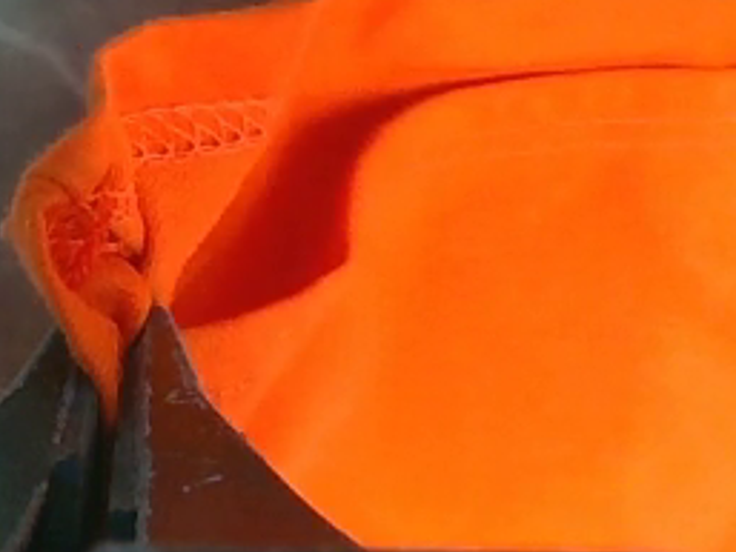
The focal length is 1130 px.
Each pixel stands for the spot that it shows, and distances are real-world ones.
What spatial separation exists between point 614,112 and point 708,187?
3.4cm

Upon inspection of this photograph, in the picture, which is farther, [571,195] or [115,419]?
[571,195]

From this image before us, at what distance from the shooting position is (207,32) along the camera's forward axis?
7.06 inches

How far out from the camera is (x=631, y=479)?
0.293 meters

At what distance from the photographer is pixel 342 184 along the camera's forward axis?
8.40 inches

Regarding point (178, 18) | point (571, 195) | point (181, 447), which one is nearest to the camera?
point (181, 447)

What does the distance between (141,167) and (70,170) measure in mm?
18

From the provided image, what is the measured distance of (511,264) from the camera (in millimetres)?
243

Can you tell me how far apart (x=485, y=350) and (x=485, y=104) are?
0.060 meters

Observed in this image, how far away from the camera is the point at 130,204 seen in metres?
0.156

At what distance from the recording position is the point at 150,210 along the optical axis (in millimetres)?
165

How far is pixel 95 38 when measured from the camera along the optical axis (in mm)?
188

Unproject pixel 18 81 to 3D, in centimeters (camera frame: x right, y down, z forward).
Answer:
(-6.1, -3.4, 18.8)

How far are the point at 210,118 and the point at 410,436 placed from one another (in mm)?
104

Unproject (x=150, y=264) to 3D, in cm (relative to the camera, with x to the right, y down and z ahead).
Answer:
(-3.2, -0.2, 16.1)

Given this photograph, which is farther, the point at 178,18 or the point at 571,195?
the point at 571,195

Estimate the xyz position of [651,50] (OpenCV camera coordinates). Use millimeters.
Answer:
(54, -44, 227)

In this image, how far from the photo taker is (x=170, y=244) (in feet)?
0.569

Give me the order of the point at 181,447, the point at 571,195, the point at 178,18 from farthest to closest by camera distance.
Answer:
1. the point at 571,195
2. the point at 178,18
3. the point at 181,447

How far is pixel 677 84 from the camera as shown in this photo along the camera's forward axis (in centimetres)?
23.4

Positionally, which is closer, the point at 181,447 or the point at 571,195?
the point at 181,447

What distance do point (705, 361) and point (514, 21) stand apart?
4.32 inches

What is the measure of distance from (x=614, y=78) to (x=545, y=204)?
0.094 ft
